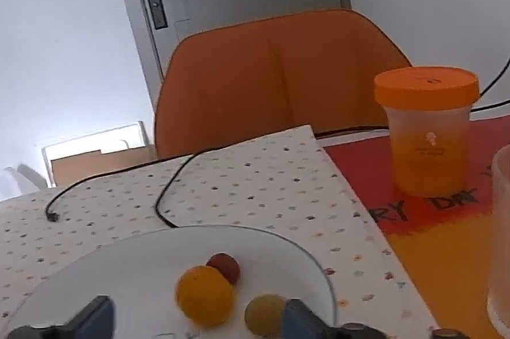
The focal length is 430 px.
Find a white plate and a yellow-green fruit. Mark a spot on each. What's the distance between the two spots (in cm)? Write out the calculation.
White plate: pixel (137, 270), depth ≈ 32.0 cm
Yellow-green fruit: pixel (265, 312), depth ≈ 23.9 cm
Offset in the image plane ≈ 8.5 cm
Depth offset = 32.0 − 23.9 = 8.1 cm
Total distance = √(offset in the image plane² + depth offset²) = √(8.5² + 8.1²) = 11.7 cm
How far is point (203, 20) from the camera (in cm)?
162.4
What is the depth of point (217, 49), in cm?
74.9
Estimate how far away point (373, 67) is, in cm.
68.6
